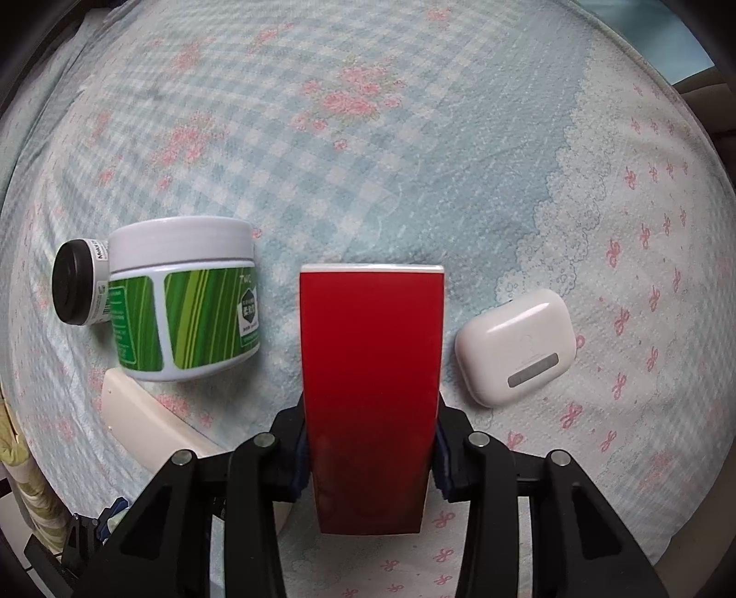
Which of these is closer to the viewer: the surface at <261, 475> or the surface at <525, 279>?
surface at <261, 475>
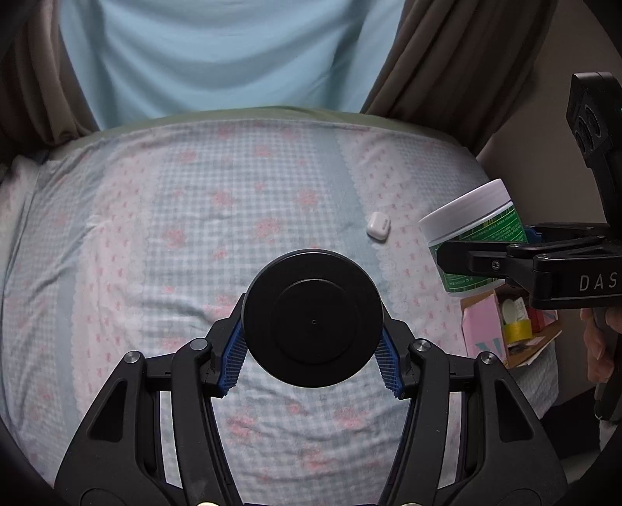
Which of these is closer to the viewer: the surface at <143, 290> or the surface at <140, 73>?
surface at <143, 290>
